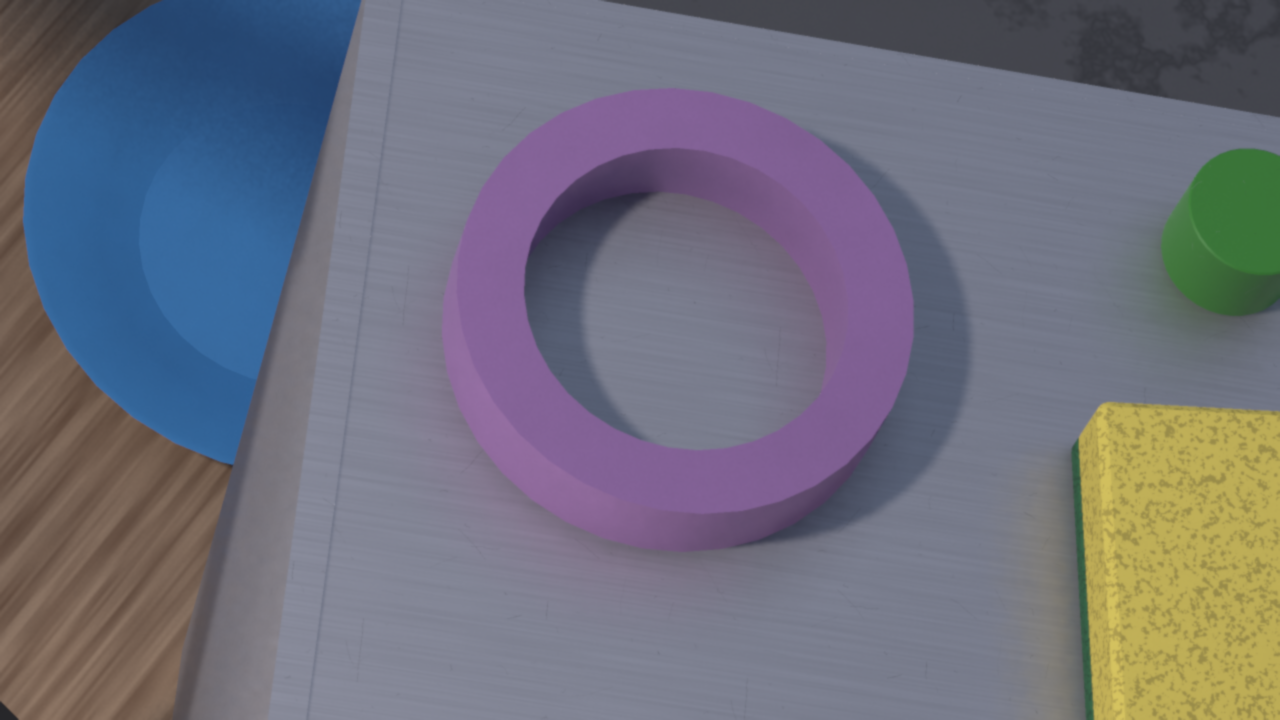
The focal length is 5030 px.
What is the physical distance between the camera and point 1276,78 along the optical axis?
2734 mm

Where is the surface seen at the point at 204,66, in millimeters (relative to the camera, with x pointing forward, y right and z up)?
(1701, -147, 99)

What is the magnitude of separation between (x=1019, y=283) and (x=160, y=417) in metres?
0.502

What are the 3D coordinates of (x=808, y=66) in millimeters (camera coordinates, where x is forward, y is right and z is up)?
(1214, 41, 71)

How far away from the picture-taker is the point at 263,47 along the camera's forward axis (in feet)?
5.599

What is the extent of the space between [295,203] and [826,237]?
21.59 inches

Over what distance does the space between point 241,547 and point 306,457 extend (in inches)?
8.44

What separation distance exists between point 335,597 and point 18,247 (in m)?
0.561

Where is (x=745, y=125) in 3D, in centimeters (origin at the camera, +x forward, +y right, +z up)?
(117.8, 2.5, 5.5)

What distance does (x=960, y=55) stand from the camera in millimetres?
2704

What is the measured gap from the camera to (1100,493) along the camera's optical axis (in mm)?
1157

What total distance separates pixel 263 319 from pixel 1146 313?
1.746 feet

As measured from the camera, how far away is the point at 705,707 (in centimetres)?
114.4

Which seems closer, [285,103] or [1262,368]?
[1262,368]

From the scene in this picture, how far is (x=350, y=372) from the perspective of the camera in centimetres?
116.1

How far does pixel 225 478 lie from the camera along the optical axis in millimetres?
1655

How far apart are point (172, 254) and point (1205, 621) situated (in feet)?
2.009

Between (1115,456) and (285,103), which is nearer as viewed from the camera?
(1115,456)

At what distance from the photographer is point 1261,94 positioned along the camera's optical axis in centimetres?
272.8

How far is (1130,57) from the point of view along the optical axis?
272.3 cm
